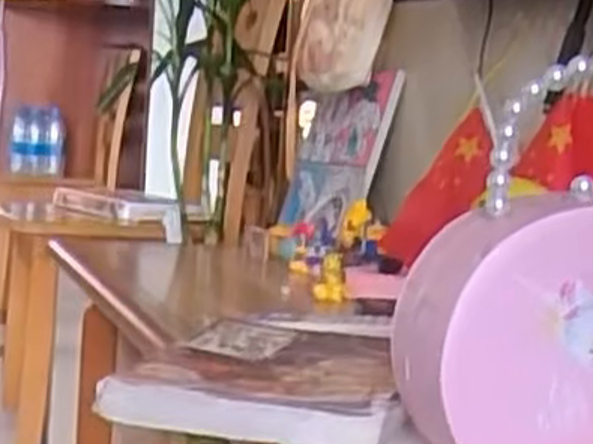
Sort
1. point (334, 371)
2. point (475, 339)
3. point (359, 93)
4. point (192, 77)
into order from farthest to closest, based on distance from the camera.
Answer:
point (192, 77)
point (359, 93)
point (334, 371)
point (475, 339)

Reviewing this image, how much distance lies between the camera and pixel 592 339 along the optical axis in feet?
1.87

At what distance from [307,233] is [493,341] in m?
0.95

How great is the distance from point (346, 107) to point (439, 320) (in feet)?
3.90

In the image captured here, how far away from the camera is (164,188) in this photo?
2332mm

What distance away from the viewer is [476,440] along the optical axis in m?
0.56

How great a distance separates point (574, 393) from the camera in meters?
0.57

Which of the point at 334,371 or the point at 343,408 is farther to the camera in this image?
the point at 334,371

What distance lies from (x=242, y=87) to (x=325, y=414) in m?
1.40

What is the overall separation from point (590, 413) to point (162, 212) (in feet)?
4.92

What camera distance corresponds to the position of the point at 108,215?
6.982 ft

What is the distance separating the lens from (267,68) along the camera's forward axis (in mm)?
1973

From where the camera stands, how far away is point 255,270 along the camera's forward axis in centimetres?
156.7

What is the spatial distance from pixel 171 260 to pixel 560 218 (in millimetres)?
1282

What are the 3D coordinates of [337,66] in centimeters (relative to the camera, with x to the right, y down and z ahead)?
(6.2, -23.7, 163.6)

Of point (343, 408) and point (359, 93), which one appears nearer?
point (343, 408)

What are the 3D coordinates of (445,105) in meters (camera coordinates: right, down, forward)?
(0.225, -0.176, 1.621)

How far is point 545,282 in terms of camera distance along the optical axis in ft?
1.83

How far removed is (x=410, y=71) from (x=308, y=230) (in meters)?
0.29

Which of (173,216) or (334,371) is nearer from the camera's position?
(334,371)

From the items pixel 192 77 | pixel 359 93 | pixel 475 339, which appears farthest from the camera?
pixel 192 77

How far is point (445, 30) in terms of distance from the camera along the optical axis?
1.45m

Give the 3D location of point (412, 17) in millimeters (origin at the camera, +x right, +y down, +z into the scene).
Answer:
(158, -279, 1459)
